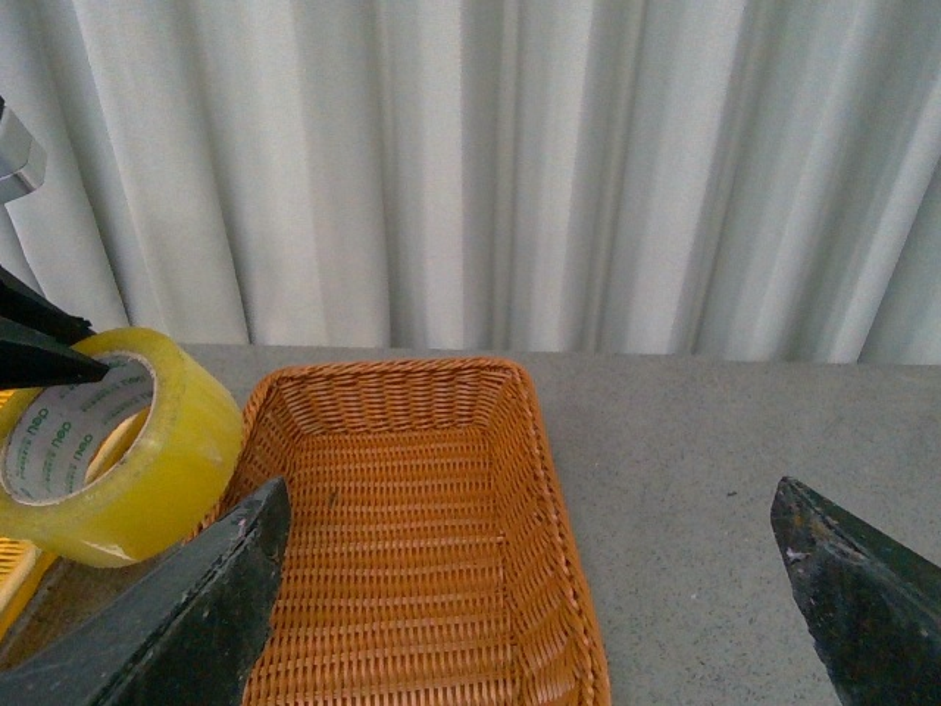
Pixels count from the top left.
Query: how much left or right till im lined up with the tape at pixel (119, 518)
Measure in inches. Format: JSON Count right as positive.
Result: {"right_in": -6.1}
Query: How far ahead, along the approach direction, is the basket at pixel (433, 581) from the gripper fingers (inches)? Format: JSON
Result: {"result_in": 7.6}
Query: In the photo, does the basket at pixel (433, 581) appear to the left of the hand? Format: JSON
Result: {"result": true}
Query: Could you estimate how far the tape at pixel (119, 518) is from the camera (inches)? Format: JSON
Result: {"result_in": 9.6}
